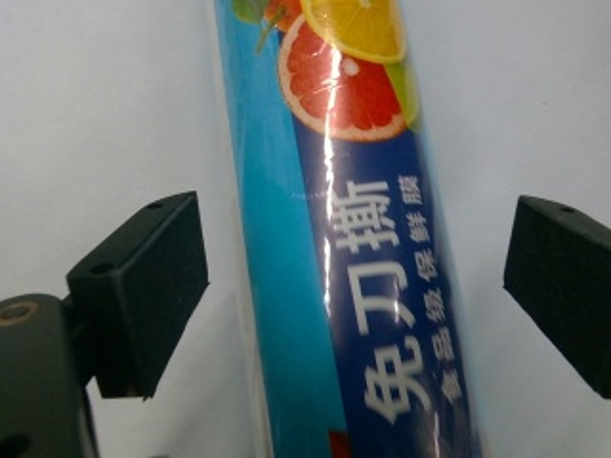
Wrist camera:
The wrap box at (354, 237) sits 8.7 centimeters from the camera.
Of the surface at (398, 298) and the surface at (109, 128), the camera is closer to the surface at (398, 298).
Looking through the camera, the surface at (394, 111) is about 9.5 centimeters away.
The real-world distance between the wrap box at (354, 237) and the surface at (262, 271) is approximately 2.2 centimeters.
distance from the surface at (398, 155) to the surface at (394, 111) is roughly 1.1 centimeters
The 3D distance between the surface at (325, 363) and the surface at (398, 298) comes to 2.0 centimeters.
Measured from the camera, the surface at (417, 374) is 8.3 centimeters away.
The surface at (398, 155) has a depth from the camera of 9.3 centimeters.
